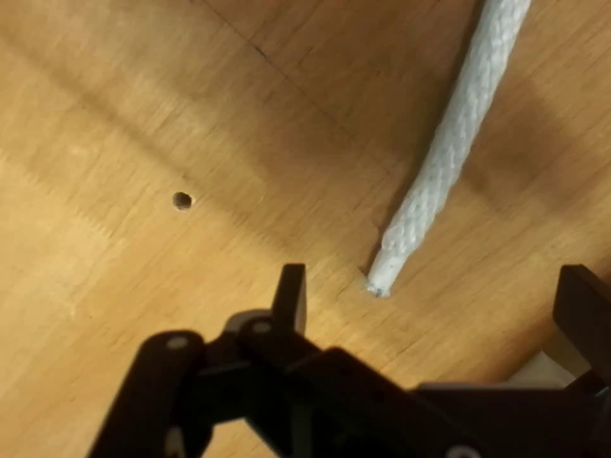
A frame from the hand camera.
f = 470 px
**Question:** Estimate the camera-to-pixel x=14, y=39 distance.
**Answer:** 216 mm

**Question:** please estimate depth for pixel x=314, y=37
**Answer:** 199 mm

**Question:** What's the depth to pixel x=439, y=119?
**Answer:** 206 mm

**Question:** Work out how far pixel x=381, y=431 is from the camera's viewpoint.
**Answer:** 74 mm

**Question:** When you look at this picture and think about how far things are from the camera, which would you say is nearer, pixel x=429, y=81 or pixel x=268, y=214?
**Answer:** pixel x=429, y=81

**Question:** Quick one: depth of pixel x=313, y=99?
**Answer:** 209 mm

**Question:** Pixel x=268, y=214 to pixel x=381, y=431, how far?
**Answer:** 168 mm

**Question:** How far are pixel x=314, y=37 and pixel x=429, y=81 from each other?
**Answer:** 53 mm

